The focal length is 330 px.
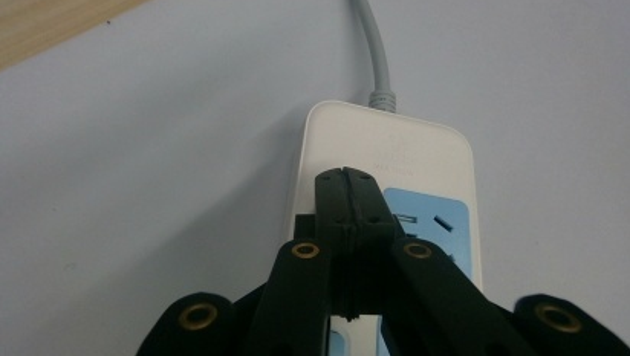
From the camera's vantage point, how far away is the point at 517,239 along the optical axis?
161 mm

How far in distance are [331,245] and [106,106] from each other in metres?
0.119

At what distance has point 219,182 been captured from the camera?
0.138 m

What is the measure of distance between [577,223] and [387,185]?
122 mm

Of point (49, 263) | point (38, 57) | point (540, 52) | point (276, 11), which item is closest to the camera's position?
point (49, 263)

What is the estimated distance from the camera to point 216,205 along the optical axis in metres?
0.134

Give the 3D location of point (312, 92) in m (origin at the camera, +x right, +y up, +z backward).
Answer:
(-0.001, 0.042, -0.163)

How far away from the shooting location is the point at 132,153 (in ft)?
0.440

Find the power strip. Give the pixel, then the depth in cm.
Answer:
(384, 156), 12.5 cm

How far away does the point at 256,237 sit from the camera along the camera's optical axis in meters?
0.134

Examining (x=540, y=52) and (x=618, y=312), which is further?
(x=540, y=52)

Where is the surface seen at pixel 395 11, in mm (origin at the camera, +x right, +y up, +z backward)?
(47, 99, -196)

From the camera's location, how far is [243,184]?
0.460 ft

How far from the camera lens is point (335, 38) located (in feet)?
0.586

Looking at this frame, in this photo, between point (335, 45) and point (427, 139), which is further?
point (335, 45)

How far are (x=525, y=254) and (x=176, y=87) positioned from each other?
7.12 inches

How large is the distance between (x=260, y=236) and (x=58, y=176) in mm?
80

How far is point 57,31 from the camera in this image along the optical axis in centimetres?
14.8
